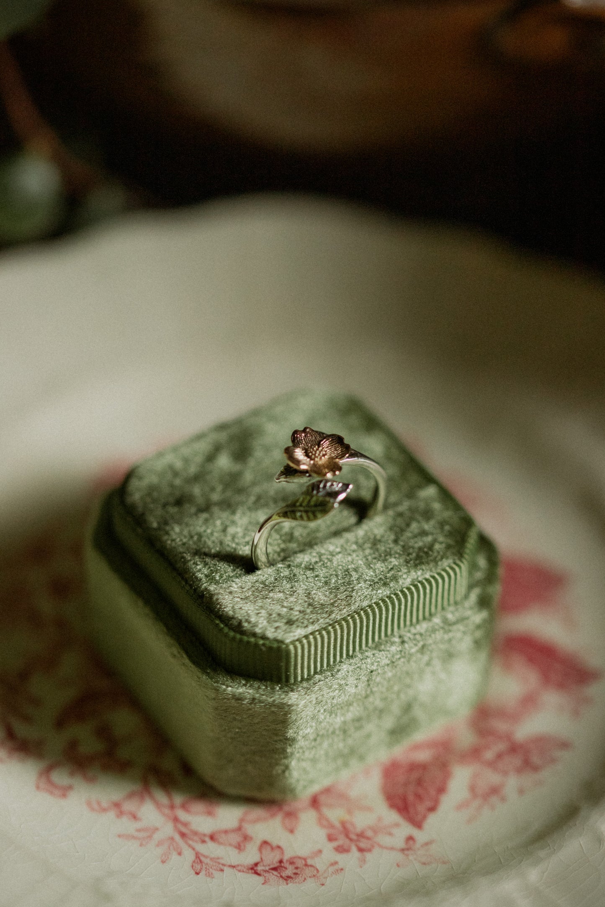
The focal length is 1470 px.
Input: Would a ruler show the ring as wider than 40 millimeters?
Output: no
